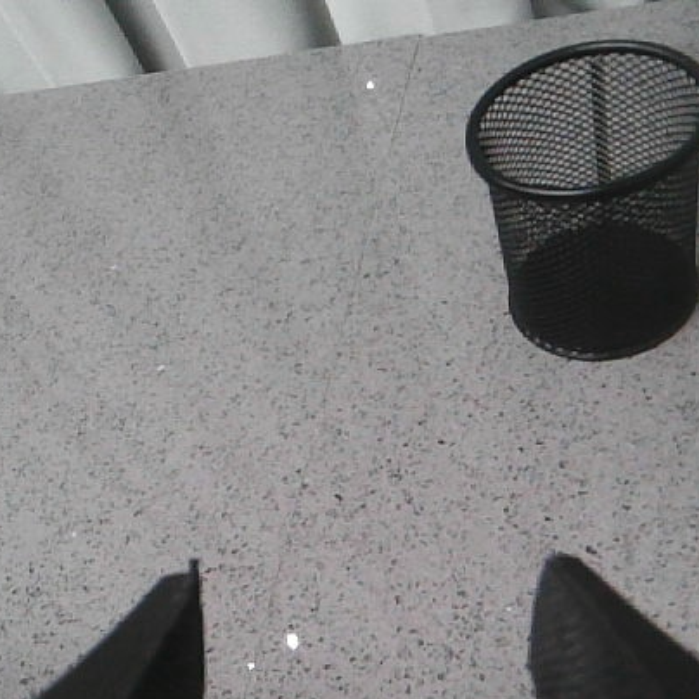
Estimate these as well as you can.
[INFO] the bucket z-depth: 0.286 m
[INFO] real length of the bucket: 0.125 m
